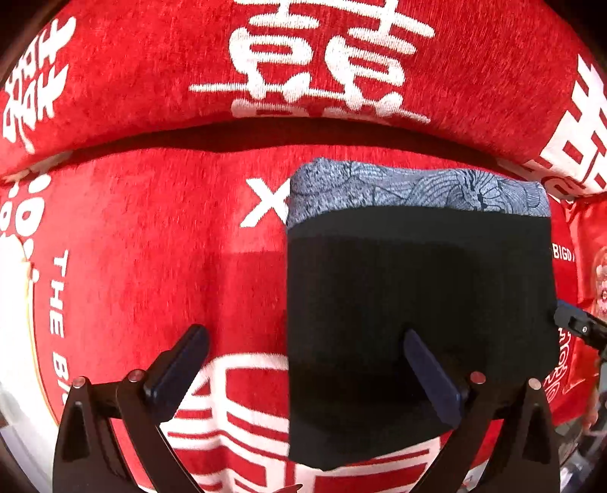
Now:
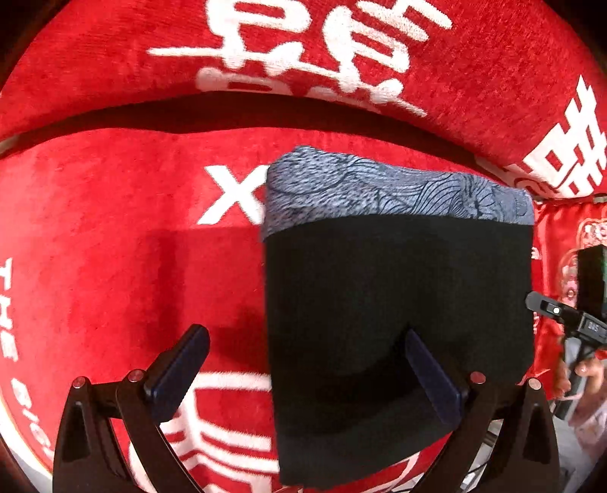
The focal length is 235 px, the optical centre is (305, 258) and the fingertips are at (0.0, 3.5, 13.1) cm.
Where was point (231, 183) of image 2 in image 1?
[267, 192]
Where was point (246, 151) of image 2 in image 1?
[279, 166]
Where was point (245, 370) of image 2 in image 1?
[271, 351]
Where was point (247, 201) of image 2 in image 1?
[280, 207]
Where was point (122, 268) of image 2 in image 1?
[171, 262]
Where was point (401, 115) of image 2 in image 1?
[408, 125]
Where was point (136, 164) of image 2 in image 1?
[185, 178]
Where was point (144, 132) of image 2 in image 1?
[193, 151]
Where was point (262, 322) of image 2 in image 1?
[285, 309]
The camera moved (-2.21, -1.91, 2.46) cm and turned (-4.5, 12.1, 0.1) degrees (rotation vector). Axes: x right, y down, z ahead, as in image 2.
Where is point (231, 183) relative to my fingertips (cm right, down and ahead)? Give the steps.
In image 1: (267, 192)
Lens distortion: too large to triangulate
Depth: about 17.1 cm
Right of the camera: about -5.8 cm
Down from the camera: about -5.8 cm
Offset = (right, down, depth) - fingertips = (-5.8, -5.8, 17.1) - (0.0, 3.5, 13.1) = (-5.8, -9.3, 4.0) cm
Is that point where the fingertips would close? no
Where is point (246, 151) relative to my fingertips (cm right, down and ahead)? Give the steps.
In image 1: (279, 166)
Lens distortion: too large to triangulate
Depth: about 17.4 cm
Right of the camera: about -4.8 cm
Down from the camera: about -8.7 cm
Offset = (right, down, depth) - fingertips = (-4.8, -8.7, 17.4) - (0.0, 3.5, 13.1) = (-4.8, -12.2, 4.3) cm
Is that point where the fingertips would close? no
